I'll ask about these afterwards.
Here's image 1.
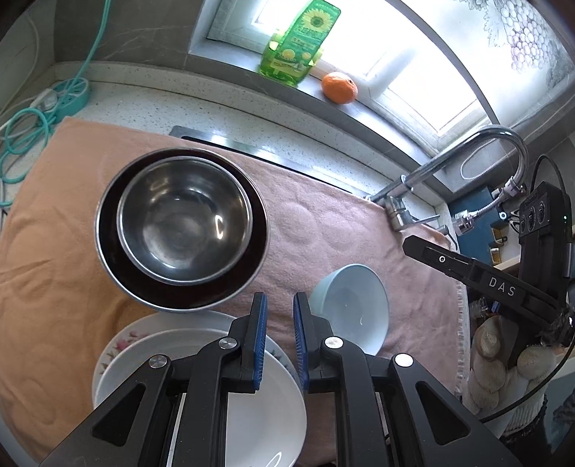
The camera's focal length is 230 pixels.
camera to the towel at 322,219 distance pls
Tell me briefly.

Estimated at 32.7cm.

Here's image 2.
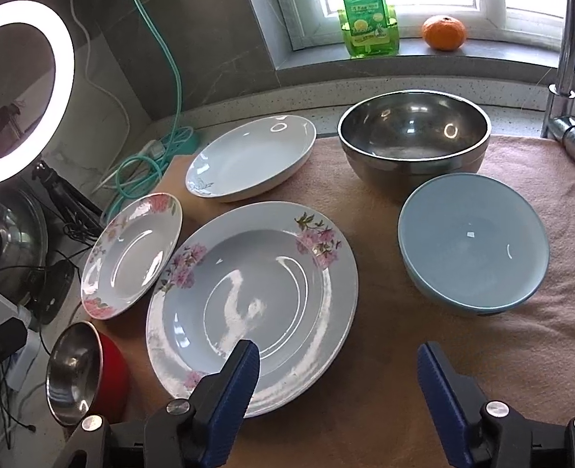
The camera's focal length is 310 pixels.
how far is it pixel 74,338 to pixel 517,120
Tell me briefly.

approx 66.7cm

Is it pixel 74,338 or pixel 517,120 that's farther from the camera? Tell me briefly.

Pixel 517,120 is the more distant one.

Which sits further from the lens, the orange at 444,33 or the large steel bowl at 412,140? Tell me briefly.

The orange, by depth.

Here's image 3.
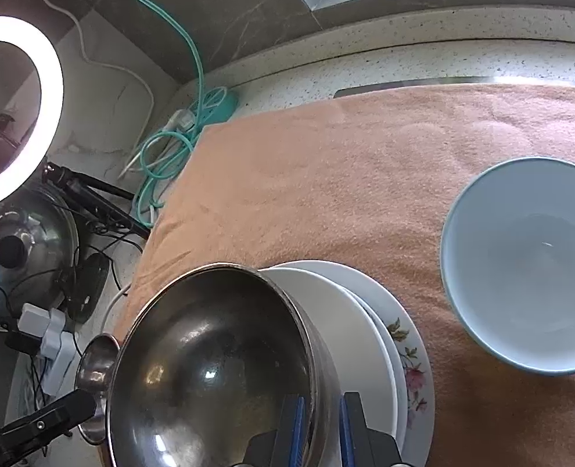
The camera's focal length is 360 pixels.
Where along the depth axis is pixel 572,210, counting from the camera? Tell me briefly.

About 14.7cm.

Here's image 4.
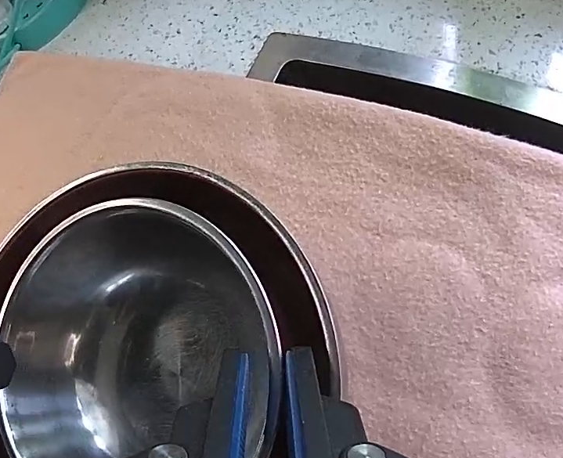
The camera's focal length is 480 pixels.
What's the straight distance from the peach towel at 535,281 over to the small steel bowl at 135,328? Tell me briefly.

Looks like 15.5cm.

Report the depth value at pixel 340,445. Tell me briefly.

Maybe 8.4cm.

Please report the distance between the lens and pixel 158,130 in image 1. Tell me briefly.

That's 29.8cm.

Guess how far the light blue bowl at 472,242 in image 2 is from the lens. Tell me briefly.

It's about 20.6cm away.

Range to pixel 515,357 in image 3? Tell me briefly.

That's 12.6cm.

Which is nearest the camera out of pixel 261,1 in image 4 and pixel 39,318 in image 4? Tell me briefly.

Pixel 39,318 in image 4, it seems.

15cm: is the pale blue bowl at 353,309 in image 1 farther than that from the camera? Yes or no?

Yes.

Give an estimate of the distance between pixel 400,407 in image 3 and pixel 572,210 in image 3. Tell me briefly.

Just about 13.9cm.

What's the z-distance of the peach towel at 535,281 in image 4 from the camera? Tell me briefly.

17.5cm from the camera.

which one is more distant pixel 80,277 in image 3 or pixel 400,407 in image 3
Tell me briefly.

That's pixel 80,277 in image 3.

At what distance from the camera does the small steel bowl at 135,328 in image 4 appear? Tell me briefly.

It's 16.6cm away.

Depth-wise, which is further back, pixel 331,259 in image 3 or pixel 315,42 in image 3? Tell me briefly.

pixel 315,42 in image 3

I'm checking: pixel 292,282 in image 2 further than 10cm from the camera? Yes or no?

Yes.

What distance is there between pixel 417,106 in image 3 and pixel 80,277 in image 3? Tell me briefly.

Around 61.7cm, point to point.

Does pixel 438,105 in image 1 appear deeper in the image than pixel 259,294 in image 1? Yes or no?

Yes.

